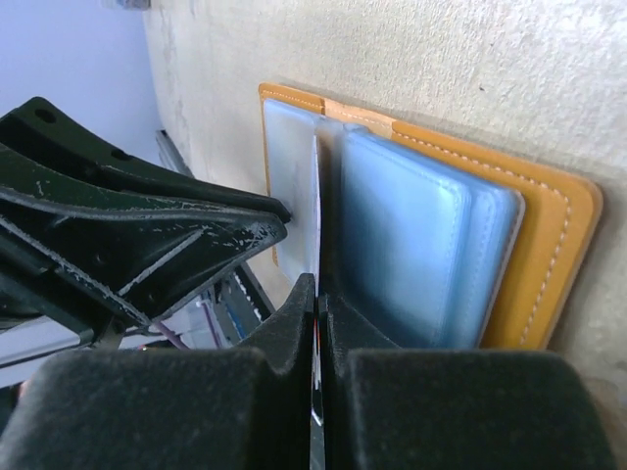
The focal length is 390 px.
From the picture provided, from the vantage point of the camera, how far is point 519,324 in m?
0.084

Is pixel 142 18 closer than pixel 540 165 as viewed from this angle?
No

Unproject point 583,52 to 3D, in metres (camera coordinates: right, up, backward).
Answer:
(0.046, 0.033, -0.067)

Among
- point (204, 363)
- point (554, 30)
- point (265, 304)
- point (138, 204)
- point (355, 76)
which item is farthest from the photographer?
point (265, 304)

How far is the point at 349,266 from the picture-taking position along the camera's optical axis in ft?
0.448

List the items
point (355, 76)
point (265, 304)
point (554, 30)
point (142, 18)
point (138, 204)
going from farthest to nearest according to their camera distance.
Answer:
point (142, 18)
point (265, 304)
point (138, 204)
point (355, 76)
point (554, 30)

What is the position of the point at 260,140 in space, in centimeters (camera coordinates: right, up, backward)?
(-3.5, 5.8, -22.4)

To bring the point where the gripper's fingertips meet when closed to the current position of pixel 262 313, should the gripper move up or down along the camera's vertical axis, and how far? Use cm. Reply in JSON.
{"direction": "down", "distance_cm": 4.3}

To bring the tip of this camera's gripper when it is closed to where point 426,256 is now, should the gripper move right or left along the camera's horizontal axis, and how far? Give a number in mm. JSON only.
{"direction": "right", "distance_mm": 28}

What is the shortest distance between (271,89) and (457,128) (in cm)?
11.2

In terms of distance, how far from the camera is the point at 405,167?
9.7 centimetres

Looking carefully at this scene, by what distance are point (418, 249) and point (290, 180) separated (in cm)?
8.8

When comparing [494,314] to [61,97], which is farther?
[61,97]

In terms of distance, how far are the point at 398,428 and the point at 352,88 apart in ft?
0.399

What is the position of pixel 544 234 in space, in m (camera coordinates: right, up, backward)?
(0.044, 0.001, -0.075)

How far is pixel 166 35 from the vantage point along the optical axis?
0.424m

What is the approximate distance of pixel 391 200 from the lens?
105 mm

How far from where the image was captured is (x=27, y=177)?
0.142 metres

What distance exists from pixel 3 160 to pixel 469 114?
0.160 meters

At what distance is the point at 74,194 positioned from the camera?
14.8 centimetres

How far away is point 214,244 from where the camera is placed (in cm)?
17.1

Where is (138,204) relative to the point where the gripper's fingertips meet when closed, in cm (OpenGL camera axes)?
(-7.2, 3.0, -0.6)

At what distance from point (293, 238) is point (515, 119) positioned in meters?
0.123

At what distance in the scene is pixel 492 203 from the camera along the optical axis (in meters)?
0.078

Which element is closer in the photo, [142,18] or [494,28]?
[494,28]

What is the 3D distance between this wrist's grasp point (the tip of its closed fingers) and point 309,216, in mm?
30

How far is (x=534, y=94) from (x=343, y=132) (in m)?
0.059
